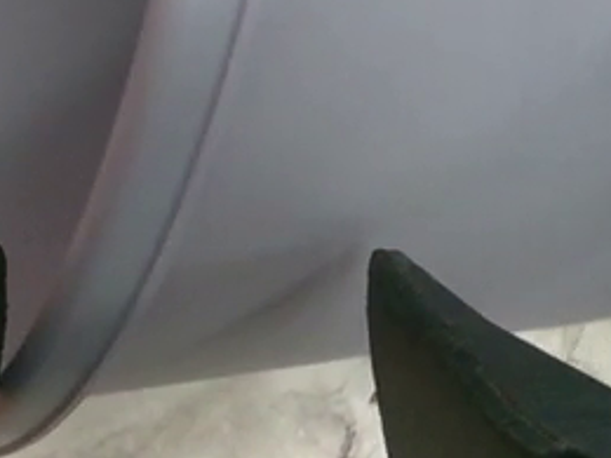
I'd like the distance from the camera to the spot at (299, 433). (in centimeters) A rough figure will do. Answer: 37
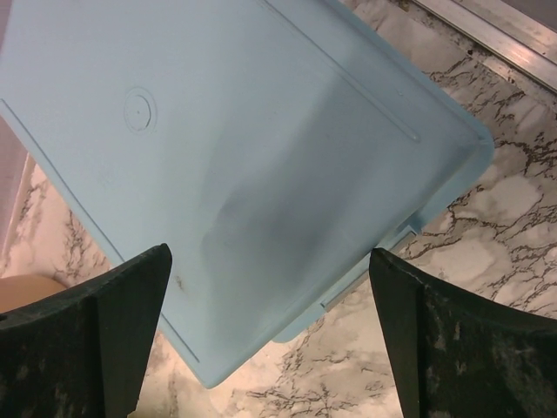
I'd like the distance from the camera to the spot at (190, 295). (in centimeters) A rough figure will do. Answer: 19
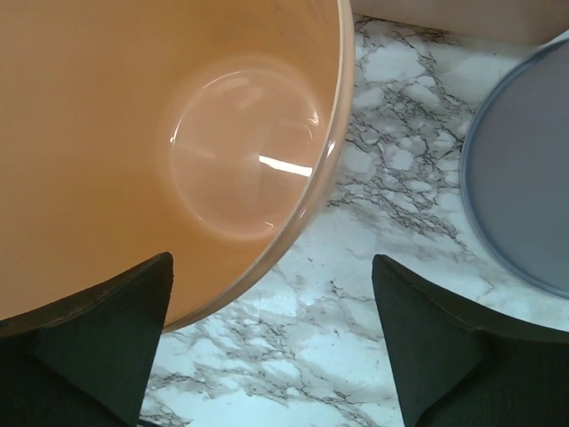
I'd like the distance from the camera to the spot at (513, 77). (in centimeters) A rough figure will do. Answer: 33
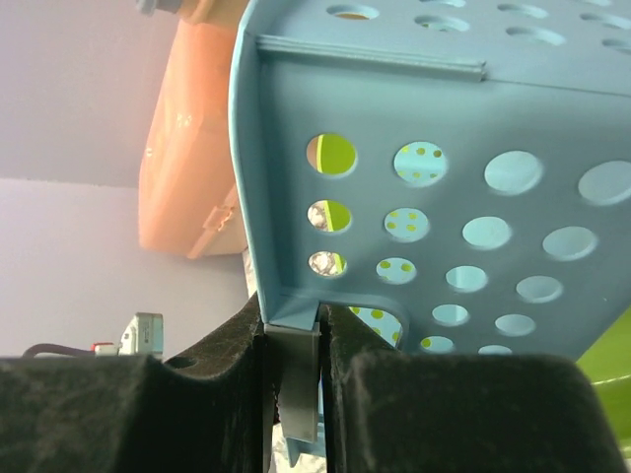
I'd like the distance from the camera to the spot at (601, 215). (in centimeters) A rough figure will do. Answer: 8
